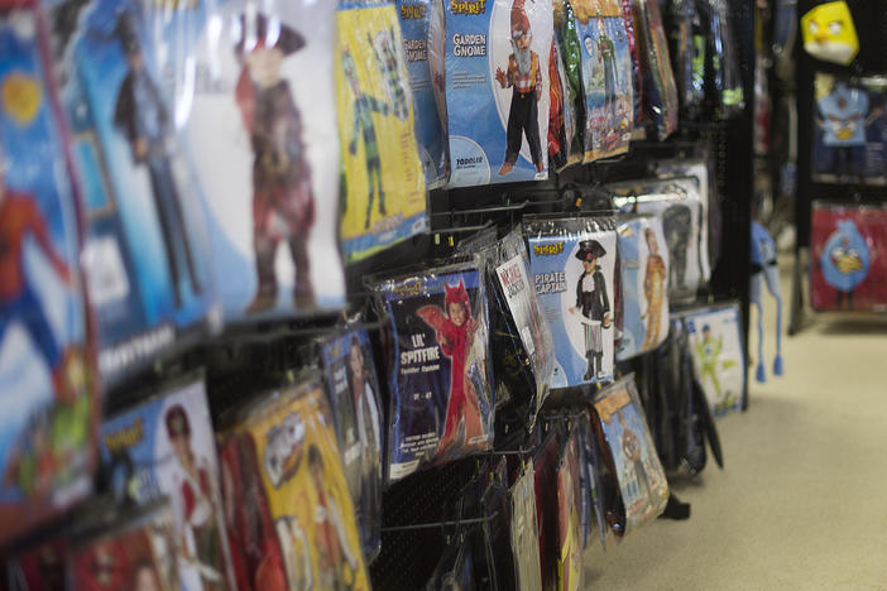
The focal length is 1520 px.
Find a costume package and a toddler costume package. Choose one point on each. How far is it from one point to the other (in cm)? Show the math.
Costume package: pixel (358, 427), depth: about 230.9 cm
Toddler costume package: pixel (436, 366), depth: about 249.9 cm
Difference across the image: about 14.5 cm
Depth difference = 249.9 - 230.9 = 19.0 cm
Total distance = sqrt(difference across the image^2 + depth difference^2) = sqrt(14.5^2 + 19.0^2) = 23.9 cm
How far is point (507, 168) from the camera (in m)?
2.739
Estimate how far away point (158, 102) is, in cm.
170.6
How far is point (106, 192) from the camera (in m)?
1.642
